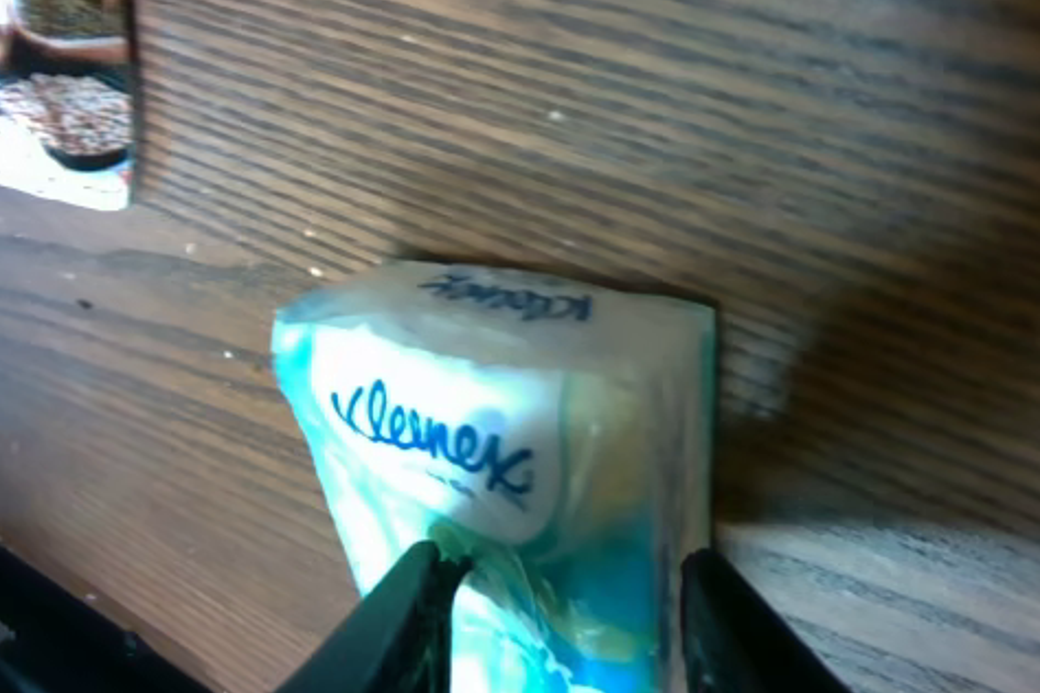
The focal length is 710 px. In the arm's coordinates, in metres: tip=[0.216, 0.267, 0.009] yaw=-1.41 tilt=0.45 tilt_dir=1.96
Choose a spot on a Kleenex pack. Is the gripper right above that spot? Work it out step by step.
Kleenex pack: pixel (488, 411)
Going straight down, the gripper lands at: (585, 582)
Offset right in the picture ≈ -0.008 m
Offset up in the picture ≈ 0.031 m
Picture right, in the arm's axes = (cos(yaw), sin(yaw)) = (cos(-1.41), sin(-1.41)) = (0.160, -0.987)
Picture up, in the arm's axes = (-sin(yaw), cos(yaw)) = (0.987, 0.160)
Move = offset right × picture right + offset up × picture up = -0.008 × (0.160, -0.987) + 0.031 × (0.987, 0.160) = (0.029, 0.013) m
New position = tip + move = (0.216, 0.267) + (0.029, 0.013) = (0.245, 0.280) m
Distance to move = √(0.029² + 0.013²) = 0.032 m
Lined up (within 0.02 m)? 0.032 ≥ 0.02, so no
